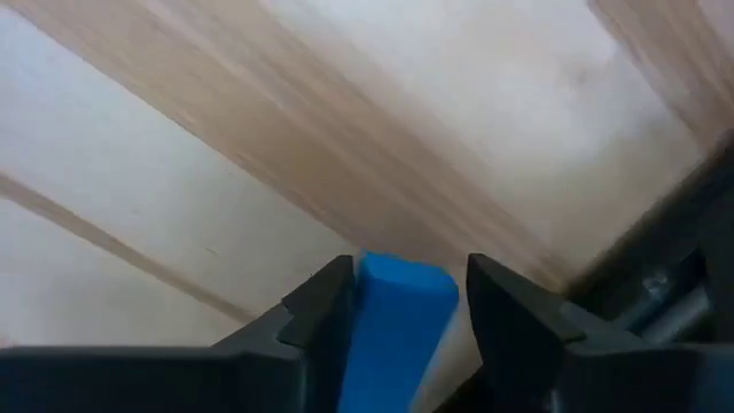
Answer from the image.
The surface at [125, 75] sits 0.09 meters from the camera.
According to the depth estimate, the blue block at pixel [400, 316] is 0.09 meters from the camera.
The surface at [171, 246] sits 0.10 meters from the camera.
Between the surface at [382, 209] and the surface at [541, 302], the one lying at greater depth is the surface at [382, 209].
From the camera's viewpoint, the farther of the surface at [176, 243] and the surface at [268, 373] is the surface at [176, 243].
